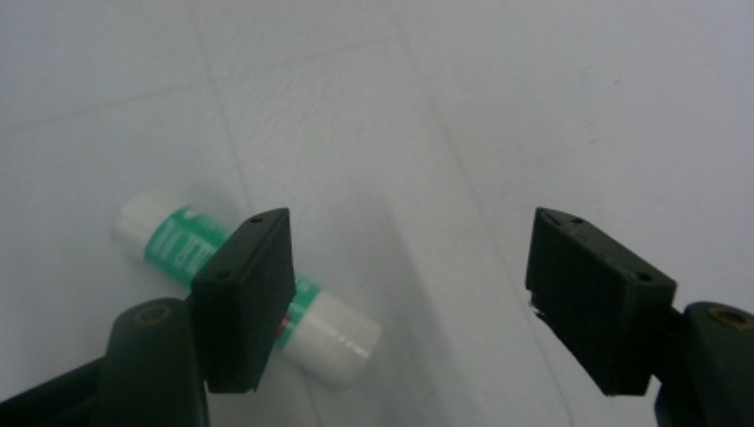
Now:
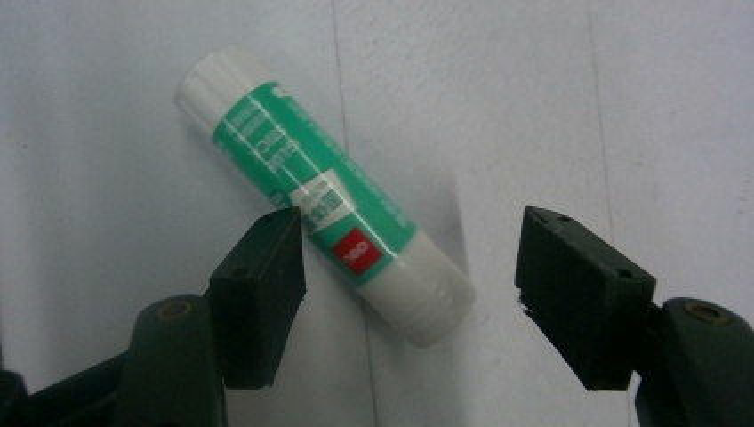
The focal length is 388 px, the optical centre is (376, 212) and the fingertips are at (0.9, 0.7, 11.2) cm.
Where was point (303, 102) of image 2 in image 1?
[214, 215]
